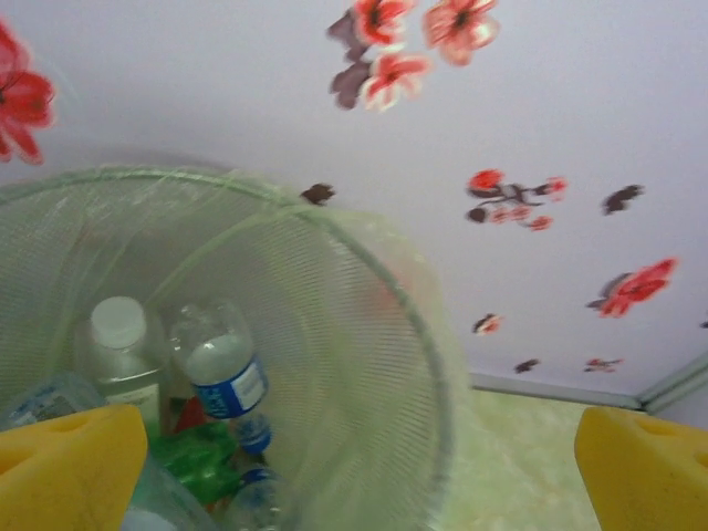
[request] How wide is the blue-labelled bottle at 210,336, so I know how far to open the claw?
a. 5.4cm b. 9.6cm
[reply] a.
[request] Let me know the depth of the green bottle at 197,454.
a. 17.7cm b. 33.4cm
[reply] b.
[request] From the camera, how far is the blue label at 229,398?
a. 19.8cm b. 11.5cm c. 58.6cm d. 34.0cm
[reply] d.
